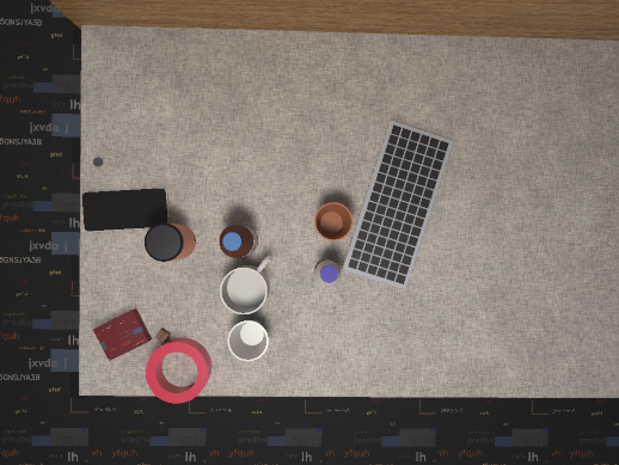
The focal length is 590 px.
What depth does the camera see the bottle near (238, 240) at? 95.7 centimeters
Kindly provide the distance between the box near (122, 334) and the can near (170, 242). 22.5 centimeters
Please determine how far apart the bottle near (238, 240) and the cup near (247, 340) are. 25.4 centimeters
